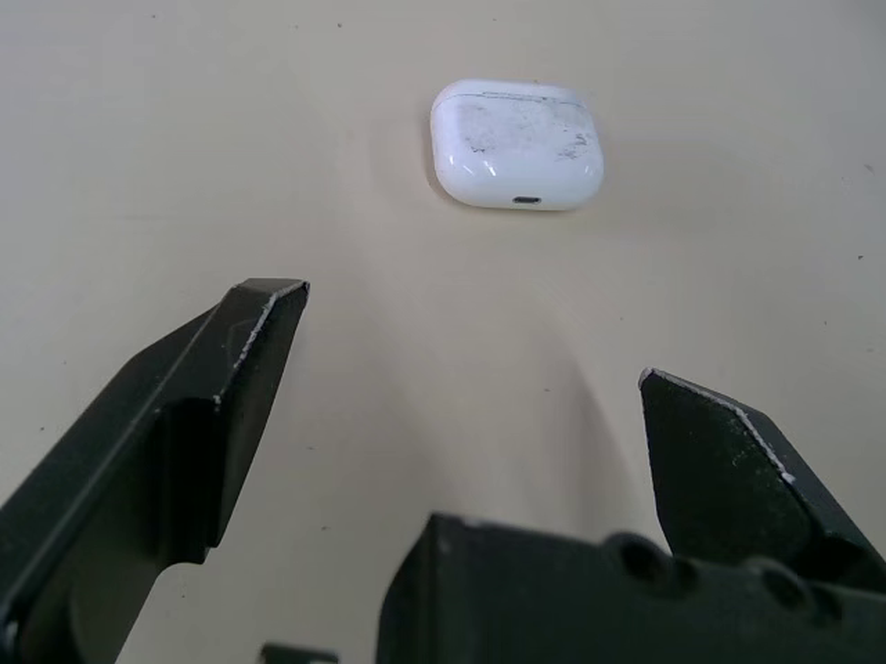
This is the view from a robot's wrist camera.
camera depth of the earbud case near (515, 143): 5.5 in
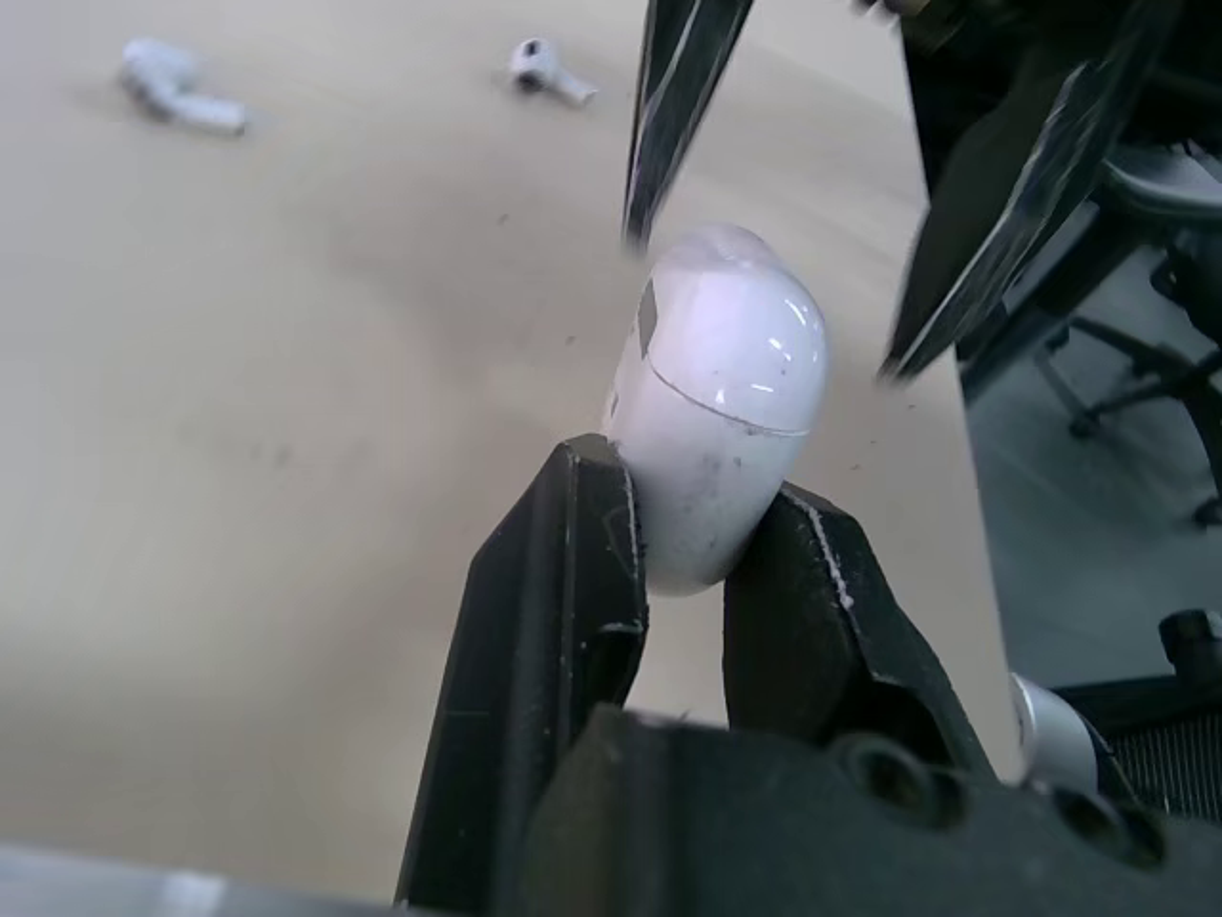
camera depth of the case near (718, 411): 3.0 in
